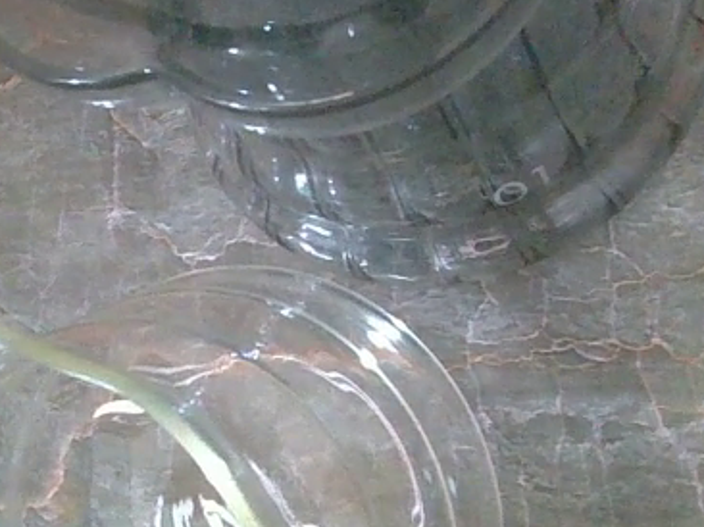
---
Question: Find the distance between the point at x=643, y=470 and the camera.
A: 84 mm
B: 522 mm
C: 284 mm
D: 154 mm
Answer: D: 154 mm

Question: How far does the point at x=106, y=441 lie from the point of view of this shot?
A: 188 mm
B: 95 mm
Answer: A: 188 mm

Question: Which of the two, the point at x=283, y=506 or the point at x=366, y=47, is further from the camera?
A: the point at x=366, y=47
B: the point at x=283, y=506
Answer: B: the point at x=283, y=506

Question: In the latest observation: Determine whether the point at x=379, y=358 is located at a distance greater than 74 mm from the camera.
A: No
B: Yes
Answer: B: Yes

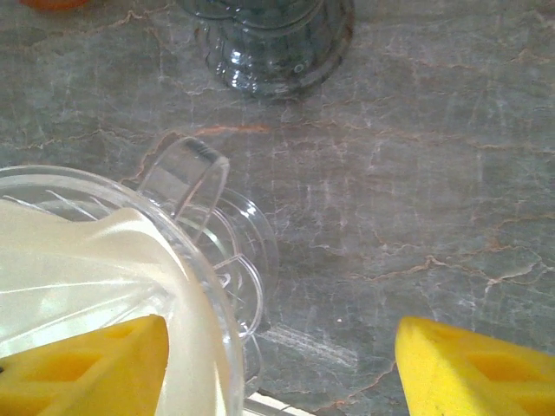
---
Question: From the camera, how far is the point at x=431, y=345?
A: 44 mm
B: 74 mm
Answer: B: 74 mm

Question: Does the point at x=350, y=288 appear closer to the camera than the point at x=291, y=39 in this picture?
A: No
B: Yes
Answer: A: No

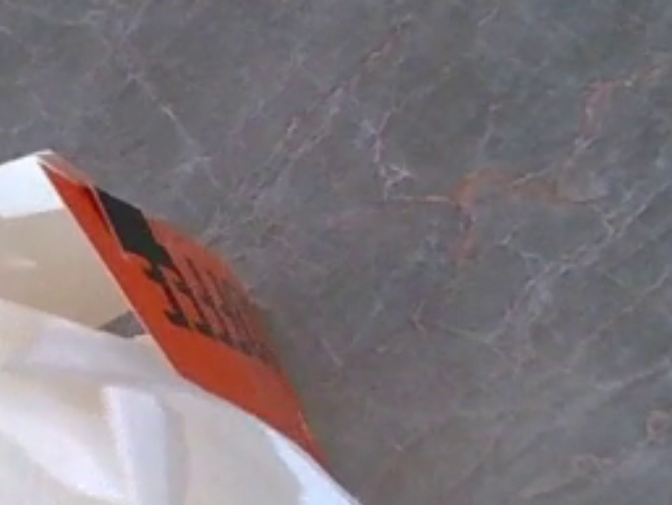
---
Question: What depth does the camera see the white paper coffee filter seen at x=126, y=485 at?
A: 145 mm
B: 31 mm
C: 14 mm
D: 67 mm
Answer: A: 145 mm

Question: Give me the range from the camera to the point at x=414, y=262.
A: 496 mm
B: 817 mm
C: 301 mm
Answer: C: 301 mm

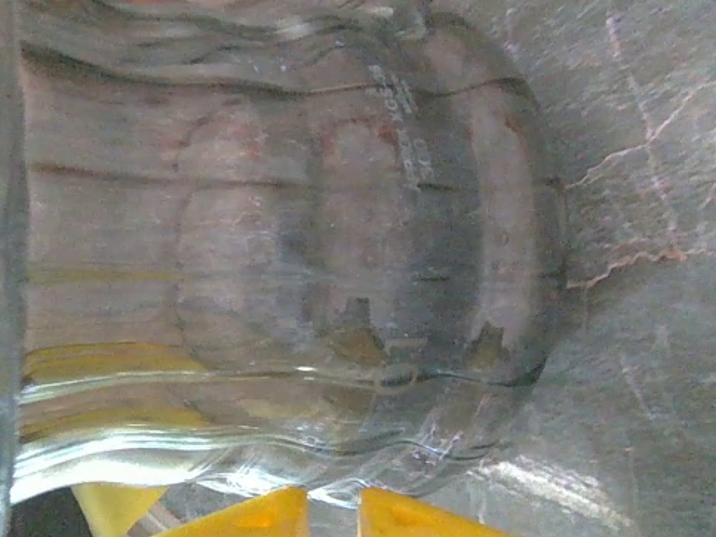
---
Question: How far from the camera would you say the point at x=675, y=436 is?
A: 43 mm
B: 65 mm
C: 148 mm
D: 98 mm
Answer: D: 98 mm

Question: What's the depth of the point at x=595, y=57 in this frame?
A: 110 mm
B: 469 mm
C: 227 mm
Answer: A: 110 mm

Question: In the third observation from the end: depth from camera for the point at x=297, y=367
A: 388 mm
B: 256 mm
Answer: B: 256 mm

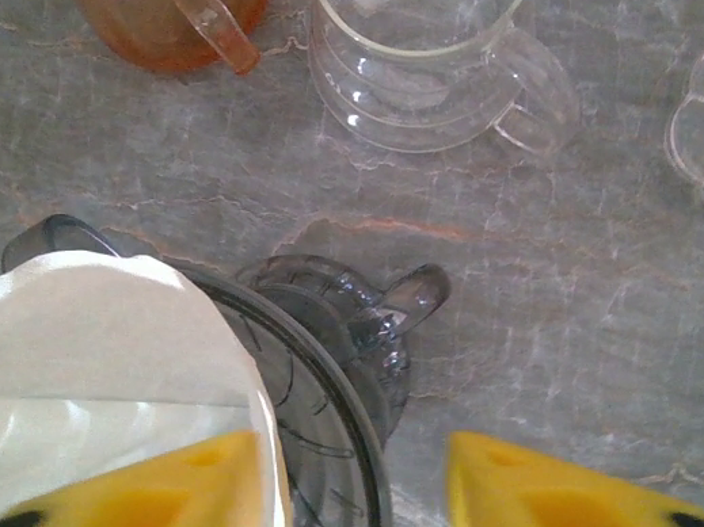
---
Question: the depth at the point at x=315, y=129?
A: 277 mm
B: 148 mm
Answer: A: 277 mm

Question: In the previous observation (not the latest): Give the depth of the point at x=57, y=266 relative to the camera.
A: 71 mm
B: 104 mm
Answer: A: 71 mm

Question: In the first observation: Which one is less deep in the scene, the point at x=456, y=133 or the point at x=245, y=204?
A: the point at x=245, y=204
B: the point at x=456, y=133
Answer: B: the point at x=456, y=133

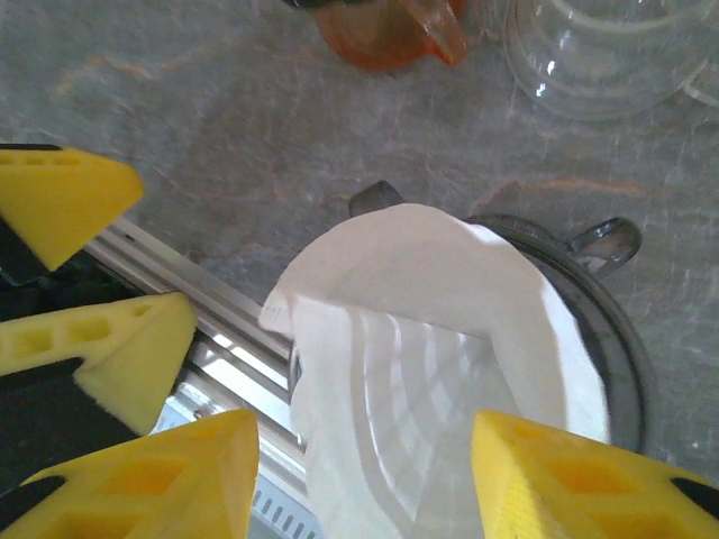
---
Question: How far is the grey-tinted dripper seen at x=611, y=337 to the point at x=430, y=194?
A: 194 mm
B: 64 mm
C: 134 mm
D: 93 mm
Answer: A: 194 mm

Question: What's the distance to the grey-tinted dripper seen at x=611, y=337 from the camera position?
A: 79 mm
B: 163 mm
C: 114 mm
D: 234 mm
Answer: C: 114 mm

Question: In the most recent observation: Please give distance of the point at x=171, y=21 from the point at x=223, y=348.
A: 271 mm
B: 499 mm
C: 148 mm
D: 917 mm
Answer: A: 271 mm

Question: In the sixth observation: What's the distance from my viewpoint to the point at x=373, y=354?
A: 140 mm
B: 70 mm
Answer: A: 140 mm

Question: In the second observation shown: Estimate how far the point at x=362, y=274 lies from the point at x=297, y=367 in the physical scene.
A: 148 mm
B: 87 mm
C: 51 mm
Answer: B: 87 mm

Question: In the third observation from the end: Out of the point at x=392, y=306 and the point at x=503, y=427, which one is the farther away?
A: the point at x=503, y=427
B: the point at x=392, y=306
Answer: A: the point at x=503, y=427

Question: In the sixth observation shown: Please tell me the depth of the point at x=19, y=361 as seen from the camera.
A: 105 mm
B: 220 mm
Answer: A: 105 mm

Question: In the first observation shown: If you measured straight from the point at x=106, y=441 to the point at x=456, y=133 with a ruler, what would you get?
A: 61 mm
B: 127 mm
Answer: B: 127 mm

